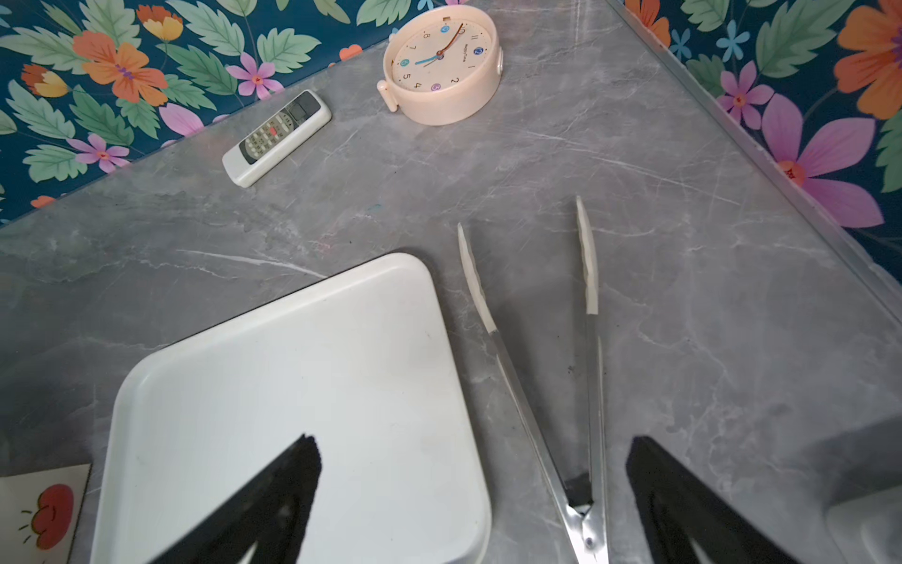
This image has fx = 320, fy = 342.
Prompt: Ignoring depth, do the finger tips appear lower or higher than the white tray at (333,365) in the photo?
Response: Lower

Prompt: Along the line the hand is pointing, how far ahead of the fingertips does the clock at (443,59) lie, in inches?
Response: 13.0

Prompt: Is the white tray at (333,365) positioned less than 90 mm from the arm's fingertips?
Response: No

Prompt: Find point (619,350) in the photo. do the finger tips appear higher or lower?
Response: Lower

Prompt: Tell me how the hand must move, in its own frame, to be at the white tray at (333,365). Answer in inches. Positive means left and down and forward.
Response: (+4.4, +3.8, +5.6)

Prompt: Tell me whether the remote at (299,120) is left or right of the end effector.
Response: left

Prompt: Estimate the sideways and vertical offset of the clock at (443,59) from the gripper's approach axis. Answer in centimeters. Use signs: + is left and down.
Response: (+2.6, -12.5)

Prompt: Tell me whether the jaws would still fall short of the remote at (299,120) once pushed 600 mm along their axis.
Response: No

